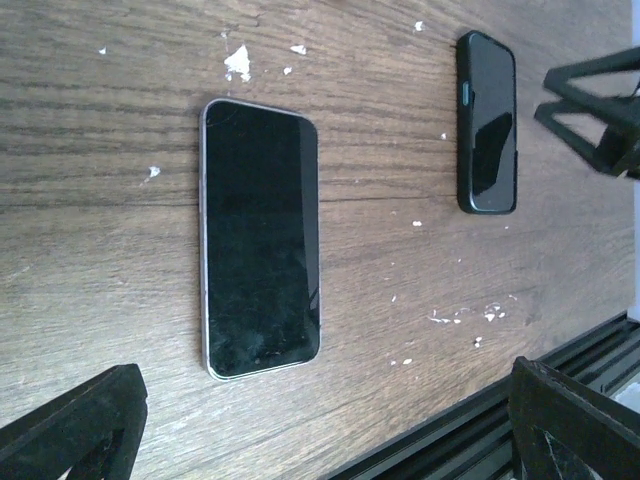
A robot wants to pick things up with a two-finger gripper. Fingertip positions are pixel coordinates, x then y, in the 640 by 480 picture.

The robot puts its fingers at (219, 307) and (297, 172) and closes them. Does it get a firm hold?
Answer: No

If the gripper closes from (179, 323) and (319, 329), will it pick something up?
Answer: No

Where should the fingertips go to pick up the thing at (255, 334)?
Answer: [[179, 236], [325, 236]]

